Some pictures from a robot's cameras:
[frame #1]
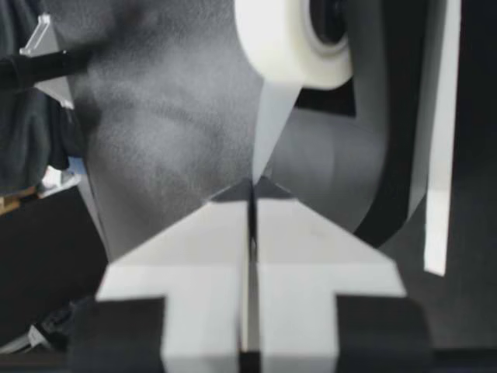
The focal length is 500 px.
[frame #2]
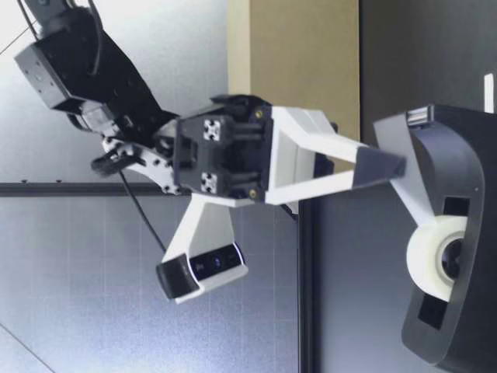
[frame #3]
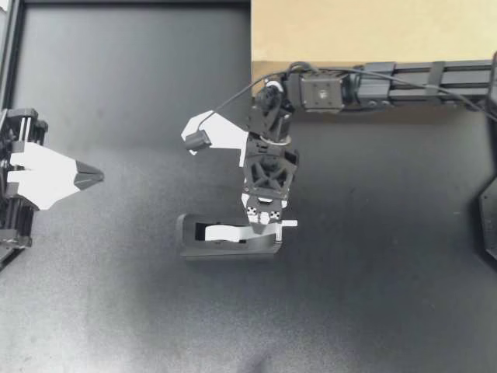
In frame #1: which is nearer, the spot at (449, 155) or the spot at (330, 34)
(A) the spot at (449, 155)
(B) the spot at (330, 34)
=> B
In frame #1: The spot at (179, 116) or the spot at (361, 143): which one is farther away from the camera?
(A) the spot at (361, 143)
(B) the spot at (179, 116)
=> B
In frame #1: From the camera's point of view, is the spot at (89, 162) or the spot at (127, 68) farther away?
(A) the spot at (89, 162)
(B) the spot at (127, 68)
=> A
